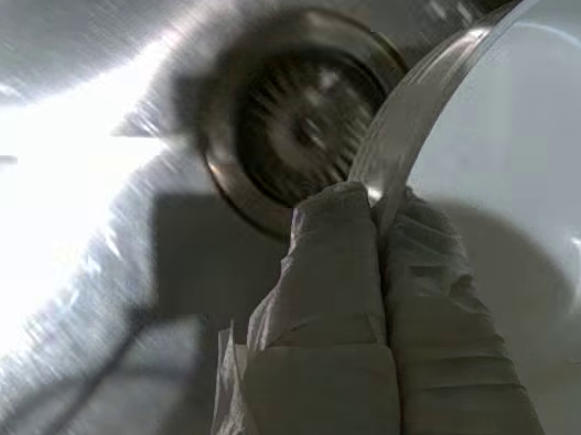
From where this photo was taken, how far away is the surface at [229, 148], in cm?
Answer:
35.8 cm
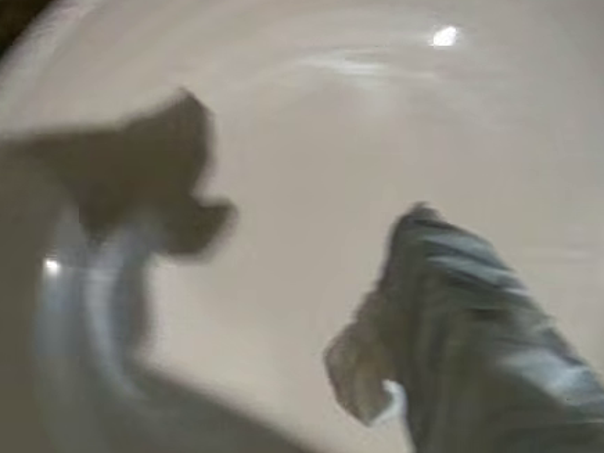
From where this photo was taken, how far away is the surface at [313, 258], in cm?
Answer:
22.1 cm
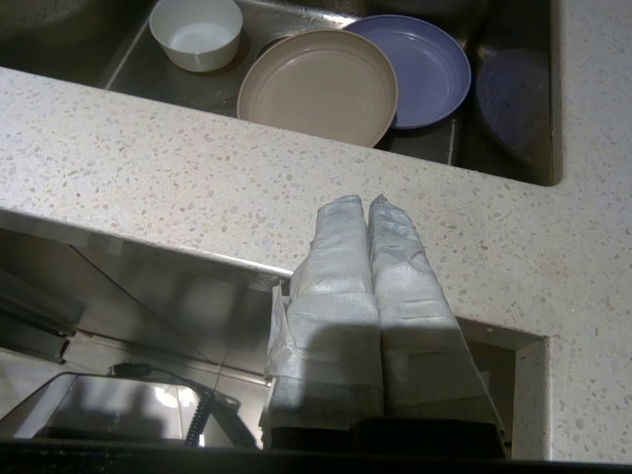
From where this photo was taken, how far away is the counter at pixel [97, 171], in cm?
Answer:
26.9 cm
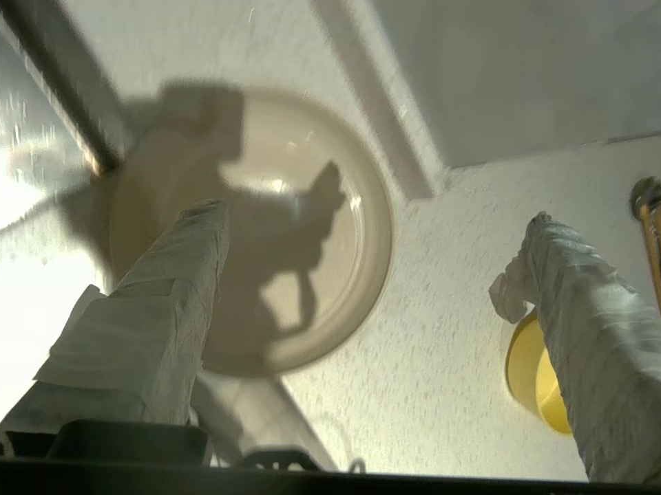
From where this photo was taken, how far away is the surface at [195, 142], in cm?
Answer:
33.1 cm
